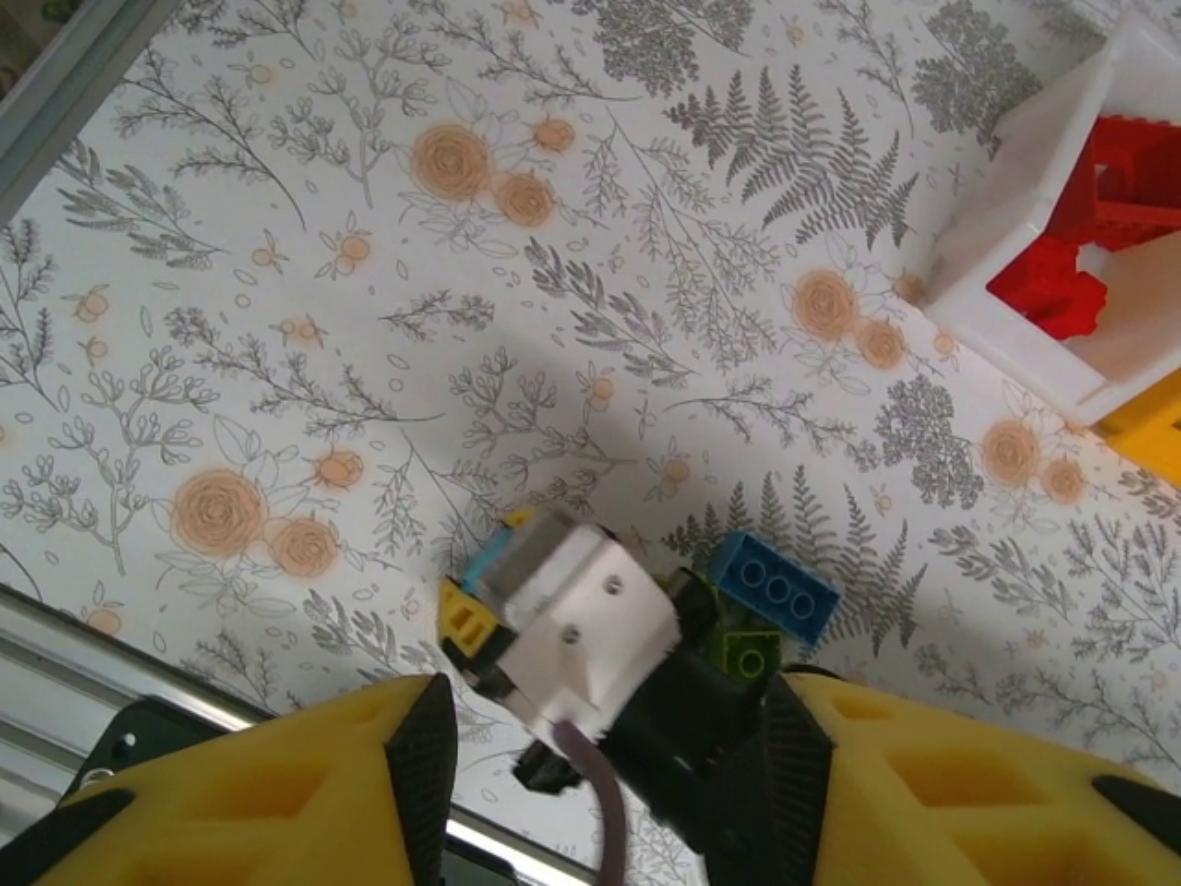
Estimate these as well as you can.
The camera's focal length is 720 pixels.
How long is the loose blue brick at (777, 589) please, in metres? Answer in a sentence.
The real-world length of the loose blue brick at (777, 589) comes to approximately 0.069 meters.
In the real world, how wide is the loose blue brick at (777, 589), in metres? Answer in a sentence.
The width of the loose blue brick at (777, 589) is 0.031 meters.
From this vantage point, how far off is the green brick at (746, 652), in metres? Answer in a sentence.
The distance from the camera to the green brick at (746, 652) is 0.356 meters.
